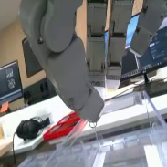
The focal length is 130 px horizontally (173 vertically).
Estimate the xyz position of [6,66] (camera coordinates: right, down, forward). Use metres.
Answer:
(-0.860, -0.147, 1.425)

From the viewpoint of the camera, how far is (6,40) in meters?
3.686

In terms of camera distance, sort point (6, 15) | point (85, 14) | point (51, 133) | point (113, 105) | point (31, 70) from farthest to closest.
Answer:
point (6, 15)
point (85, 14)
point (31, 70)
point (51, 133)
point (113, 105)

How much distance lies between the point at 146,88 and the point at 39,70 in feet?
3.146

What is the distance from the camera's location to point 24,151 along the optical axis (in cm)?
69.9

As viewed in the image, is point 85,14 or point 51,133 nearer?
point 51,133

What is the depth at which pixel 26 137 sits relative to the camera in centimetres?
74.9

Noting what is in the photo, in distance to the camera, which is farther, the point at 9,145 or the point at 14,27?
the point at 14,27

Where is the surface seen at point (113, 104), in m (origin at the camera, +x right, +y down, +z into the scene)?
(0.055, 0.029, 0.228)

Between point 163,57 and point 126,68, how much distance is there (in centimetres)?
23.6

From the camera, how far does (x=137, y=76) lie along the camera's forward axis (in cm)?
82.5

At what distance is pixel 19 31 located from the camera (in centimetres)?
350.3

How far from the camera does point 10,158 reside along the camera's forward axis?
714mm

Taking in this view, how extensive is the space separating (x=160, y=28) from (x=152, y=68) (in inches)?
7.82

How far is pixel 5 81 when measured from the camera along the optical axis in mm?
1417

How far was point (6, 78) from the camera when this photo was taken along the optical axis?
141.8 centimetres

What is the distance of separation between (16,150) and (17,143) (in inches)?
3.90

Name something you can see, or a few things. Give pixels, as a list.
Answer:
- paper clip (93, 124)
- clear container (117, 145)
